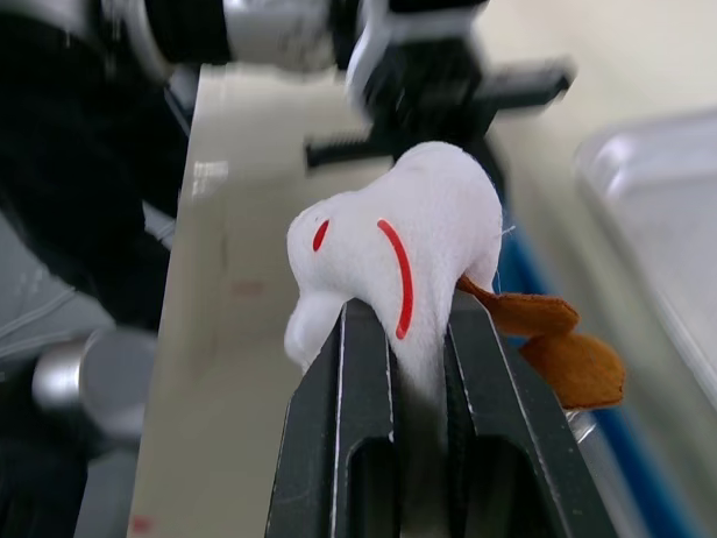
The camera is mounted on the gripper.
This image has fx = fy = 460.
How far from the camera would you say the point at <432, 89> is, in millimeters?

It's about 177 mm away.

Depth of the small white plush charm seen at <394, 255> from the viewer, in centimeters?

7.4 cm or so.

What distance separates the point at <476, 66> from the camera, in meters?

0.180 m from the camera.

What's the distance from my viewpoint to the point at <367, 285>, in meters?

Roughly 0.077 m from the viewpoint.

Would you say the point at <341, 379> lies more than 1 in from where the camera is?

yes

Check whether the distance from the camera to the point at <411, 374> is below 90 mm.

yes

